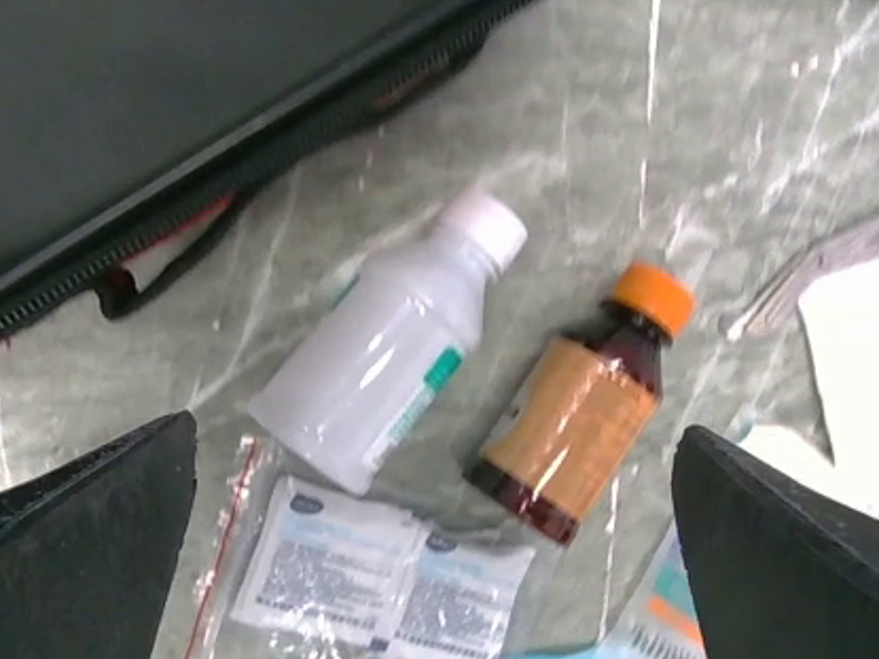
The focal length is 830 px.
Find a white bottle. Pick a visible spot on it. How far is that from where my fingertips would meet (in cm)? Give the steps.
Where the fingertips would meet: at (432, 436), depth ≈ 14.9 cm
White bottle: at (386, 344), depth ≈ 24.6 cm
Forward = object depth - fingertip depth = 24.6 - 14.9 = 9.7 cm
Right of the fingertips ≈ -1.7 cm
Down from the fingertips ≈ -1.6 cm
Distance = √(forward² + right² + down²) = √(9.7² + (-1.7)² + (-1.6)²) = 10.0 cm
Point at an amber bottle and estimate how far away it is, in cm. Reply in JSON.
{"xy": [577, 407], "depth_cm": 27.4}
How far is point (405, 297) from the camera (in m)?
0.248
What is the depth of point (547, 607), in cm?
32.4
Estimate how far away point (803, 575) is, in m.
0.091
